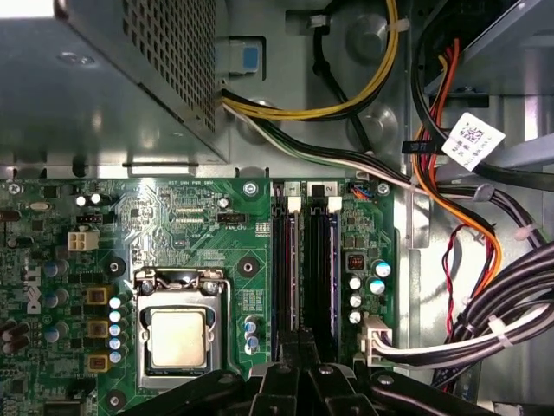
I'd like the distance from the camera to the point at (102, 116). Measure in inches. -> Around 3.9 inches
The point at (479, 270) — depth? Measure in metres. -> Around 0.199 metres
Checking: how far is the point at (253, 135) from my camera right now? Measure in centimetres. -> Around 19.8 centimetres
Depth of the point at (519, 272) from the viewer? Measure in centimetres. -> Around 12.7 centimetres
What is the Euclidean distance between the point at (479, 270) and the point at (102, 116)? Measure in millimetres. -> Around 206 millimetres
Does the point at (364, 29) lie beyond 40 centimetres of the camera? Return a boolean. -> False
